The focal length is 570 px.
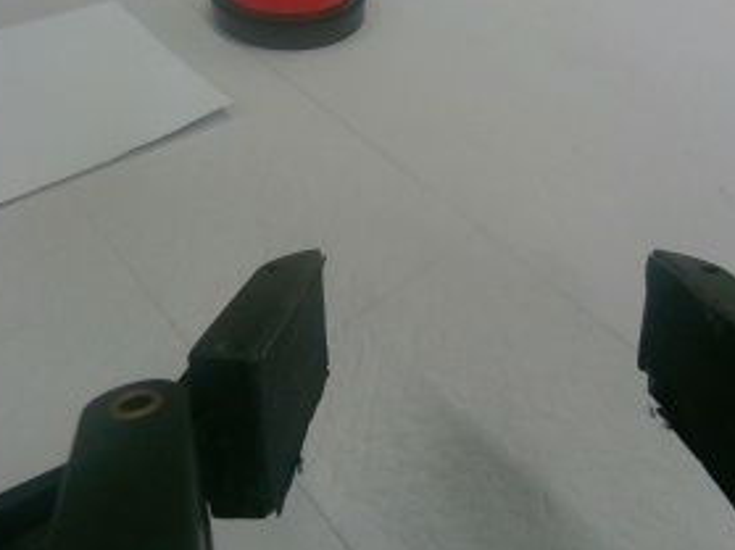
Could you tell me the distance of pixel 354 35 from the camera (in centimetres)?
25.8

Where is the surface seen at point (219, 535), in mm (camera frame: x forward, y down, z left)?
(128, 56, 31)

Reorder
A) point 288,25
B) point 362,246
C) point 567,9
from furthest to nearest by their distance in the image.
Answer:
point 567,9 > point 288,25 > point 362,246

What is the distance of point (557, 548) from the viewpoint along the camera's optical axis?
124 millimetres

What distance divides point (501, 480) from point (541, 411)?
0.84 inches

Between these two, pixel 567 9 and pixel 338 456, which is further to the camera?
pixel 567 9

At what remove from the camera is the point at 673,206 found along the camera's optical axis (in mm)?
192

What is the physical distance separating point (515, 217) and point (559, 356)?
0.05 meters

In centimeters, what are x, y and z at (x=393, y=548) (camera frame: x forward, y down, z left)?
(12.6, 5.9, -0.6)

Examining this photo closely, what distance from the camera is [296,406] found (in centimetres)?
8.4

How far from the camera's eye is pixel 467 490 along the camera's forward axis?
0.436ft

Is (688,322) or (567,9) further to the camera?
(567,9)

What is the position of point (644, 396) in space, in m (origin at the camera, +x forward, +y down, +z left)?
(0.147, 0.033, -0.074)

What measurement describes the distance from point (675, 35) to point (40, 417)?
304 mm

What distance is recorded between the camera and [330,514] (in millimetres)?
130

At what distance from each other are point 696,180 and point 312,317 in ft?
0.58

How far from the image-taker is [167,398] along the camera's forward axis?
0.07 m

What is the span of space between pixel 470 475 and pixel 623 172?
0.13m

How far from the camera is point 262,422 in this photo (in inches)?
2.82

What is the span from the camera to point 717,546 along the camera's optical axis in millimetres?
124

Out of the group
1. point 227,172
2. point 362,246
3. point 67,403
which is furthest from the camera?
point 227,172

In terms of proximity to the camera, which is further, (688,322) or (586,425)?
(586,425)

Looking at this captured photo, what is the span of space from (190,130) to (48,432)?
114 millimetres
